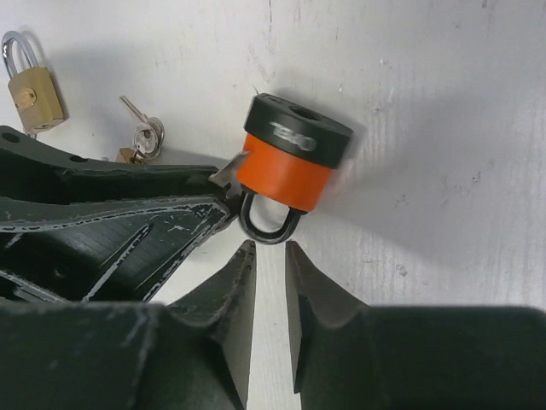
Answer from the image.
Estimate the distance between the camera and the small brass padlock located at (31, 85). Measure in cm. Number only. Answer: 24.3
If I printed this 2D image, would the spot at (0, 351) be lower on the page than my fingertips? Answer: yes
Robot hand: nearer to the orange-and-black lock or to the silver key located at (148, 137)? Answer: orange-and-black lock
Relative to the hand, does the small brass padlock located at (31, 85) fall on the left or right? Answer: left
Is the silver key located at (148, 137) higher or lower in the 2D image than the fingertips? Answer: higher
